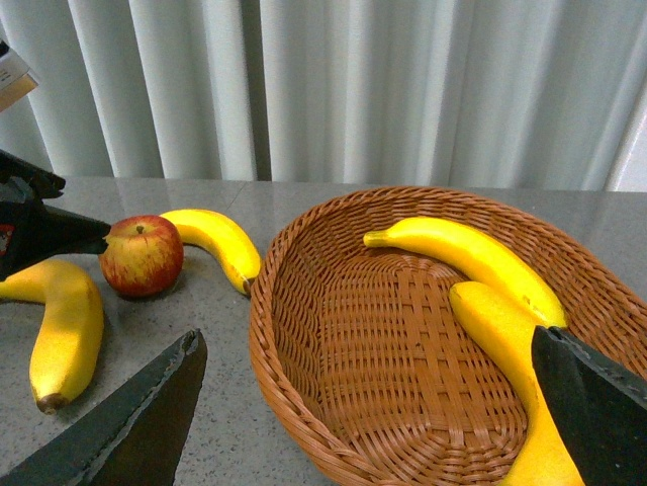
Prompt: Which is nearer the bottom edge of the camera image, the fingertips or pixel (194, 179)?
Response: The fingertips

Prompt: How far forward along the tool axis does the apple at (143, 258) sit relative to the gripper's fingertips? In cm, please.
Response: 21.7 cm

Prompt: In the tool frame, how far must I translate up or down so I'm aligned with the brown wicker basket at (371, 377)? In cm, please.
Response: Down by 14.8 cm

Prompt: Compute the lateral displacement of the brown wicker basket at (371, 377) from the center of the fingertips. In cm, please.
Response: Right by 2.4 cm

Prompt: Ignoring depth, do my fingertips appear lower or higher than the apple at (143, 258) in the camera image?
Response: Lower

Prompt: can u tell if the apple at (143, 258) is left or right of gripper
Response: Left

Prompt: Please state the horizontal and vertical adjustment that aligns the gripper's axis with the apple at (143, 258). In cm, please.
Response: Left by 16.4 cm, down by 11.0 cm

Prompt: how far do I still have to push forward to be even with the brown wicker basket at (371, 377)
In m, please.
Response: 0.122 m

